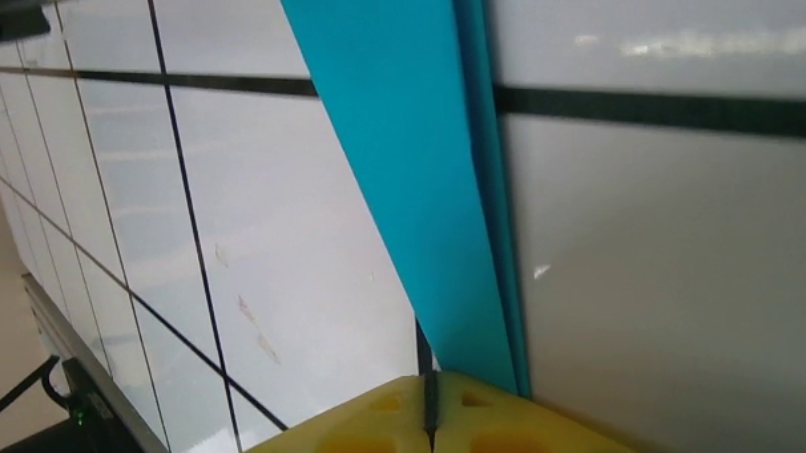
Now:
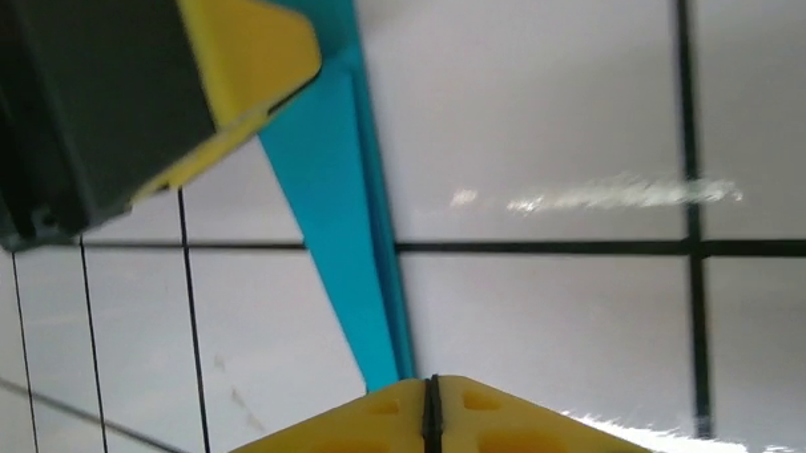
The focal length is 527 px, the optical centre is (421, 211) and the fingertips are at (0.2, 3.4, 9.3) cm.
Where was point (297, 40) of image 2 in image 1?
out of view
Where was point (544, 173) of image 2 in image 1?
out of view
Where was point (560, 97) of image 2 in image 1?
out of view
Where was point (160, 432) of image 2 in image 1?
[173, 316]
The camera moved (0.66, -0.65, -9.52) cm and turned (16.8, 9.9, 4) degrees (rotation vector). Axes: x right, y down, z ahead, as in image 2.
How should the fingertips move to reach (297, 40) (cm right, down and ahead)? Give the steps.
Same point in image 1: out of view, so can't triangulate
Depth by eye ≈ 14.2 cm
Right of the camera = (x - centre x) * depth / focal length = (297 - 421) * 14.2 / 527 = -3.3 cm
Down from the camera = (y - centre y) * depth / focal length = (40 - 211) * 14.2 / 527 = -4.6 cm
From the fingertips = (right, down, depth) - fingertips = (-3.3, -4.6, 14.2) - (0.2, 3.4, 9.3) = (-3.5, -8.0, 4.9) cm
Would closing now pinch that exact spot? no
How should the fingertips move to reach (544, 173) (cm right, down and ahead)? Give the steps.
Same point in image 1: out of view, so can't triangulate
Depth by eye ≈ 13.6 cm
Right of the camera = (x - centre x) * depth / focal length = (544 - 421) * 13.6 / 527 = 3.2 cm
Down from the camera = (y - centre y) * depth / focal length = (173 - 211) * 13.6 / 527 = -1.0 cm
From the fingertips = (right, down, depth) - fingertips = (3.2, -1.0, 13.6) - (0.2, 3.4, 9.3) = (3.0, -4.4, 4.3) cm
Would closing now pinch that exact spot? no
